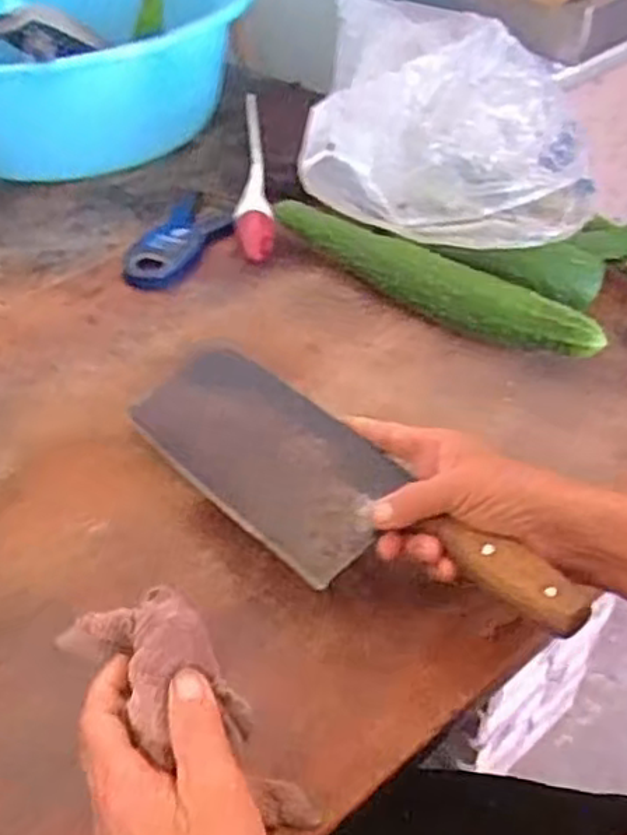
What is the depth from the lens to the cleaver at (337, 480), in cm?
52.4
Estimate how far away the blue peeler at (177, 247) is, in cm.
76.7
